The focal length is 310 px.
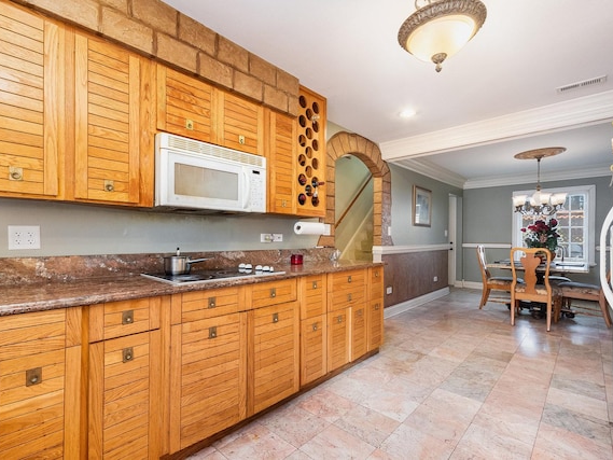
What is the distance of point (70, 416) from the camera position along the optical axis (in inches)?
47.2

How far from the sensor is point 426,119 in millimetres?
3521

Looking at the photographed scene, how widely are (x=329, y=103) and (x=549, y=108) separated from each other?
2180 millimetres

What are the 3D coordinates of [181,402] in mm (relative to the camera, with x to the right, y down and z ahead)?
(-632, 867, 1534)

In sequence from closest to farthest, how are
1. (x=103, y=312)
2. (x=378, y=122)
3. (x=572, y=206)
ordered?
(x=103, y=312) < (x=378, y=122) < (x=572, y=206)

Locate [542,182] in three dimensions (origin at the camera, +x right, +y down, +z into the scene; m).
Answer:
(4.63, -0.94, 6.28)

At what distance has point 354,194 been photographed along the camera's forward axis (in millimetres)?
5651

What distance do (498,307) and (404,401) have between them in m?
3.79

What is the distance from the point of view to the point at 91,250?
175cm

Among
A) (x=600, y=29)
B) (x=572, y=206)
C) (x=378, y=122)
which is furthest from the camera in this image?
(x=572, y=206)

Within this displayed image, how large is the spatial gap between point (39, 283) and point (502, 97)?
381 centimetres

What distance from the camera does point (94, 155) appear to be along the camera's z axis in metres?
1.53

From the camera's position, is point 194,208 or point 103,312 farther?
point 194,208

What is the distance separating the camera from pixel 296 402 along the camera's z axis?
217 centimetres

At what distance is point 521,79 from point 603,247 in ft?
5.50

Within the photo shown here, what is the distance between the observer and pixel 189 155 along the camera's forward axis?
6.06 feet

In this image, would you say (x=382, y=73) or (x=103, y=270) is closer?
(x=103, y=270)

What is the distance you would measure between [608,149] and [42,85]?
20.8 ft

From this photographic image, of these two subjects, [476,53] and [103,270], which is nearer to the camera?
[103,270]

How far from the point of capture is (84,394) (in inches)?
48.7

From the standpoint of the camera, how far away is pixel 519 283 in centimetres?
424

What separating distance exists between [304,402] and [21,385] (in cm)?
162

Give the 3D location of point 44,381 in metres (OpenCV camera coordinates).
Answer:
(-1.00, 0.58, 1.14)
